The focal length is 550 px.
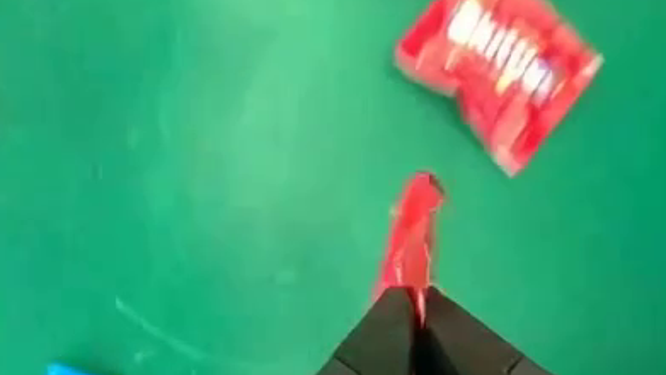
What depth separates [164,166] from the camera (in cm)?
22.8

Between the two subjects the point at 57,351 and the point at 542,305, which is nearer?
the point at 57,351

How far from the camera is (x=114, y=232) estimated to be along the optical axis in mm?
221

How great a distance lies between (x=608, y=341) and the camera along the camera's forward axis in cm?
25.6

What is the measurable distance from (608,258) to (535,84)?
0.093m

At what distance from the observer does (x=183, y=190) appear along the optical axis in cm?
22.8

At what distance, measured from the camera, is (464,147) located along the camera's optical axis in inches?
10.07

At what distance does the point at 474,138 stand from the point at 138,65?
15.0 centimetres

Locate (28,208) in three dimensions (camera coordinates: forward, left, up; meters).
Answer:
(0.216, 0.116, -0.008)

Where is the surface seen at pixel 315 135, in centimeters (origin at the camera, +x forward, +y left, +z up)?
(24.3, 0.7, 2.2)

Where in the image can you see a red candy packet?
(413, 230)

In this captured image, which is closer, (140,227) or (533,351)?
(140,227)

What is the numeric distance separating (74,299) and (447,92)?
17.7 cm

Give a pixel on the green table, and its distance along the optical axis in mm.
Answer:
(210, 196), 230 mm

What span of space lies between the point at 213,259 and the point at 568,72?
18.8 cm

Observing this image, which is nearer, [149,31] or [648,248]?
[149,31]

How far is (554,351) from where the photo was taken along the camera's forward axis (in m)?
0.250

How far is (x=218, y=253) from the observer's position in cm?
22.7

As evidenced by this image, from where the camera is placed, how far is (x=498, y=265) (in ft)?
0.823
